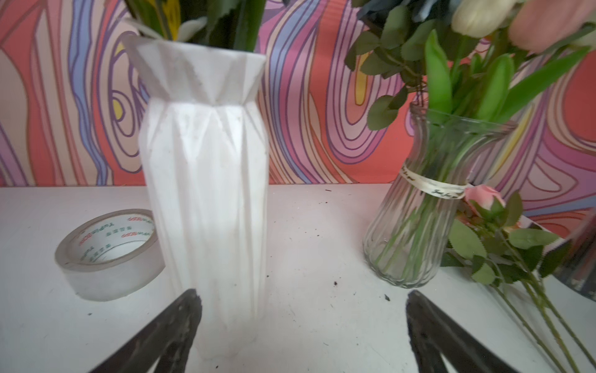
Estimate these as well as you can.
How far do I shift left or right to line up with the bud near x=483, y=196?
31.9 cm right, approximately.
Give the horizontal offset in the image from the fingertips to the white vase near x=206, y=193.
5.1 cm left, approximately.
Should the gripper go up or down in the onboard camera view so it's aimed squarely at the white vase near x=206, y=193?
Move up in the image.
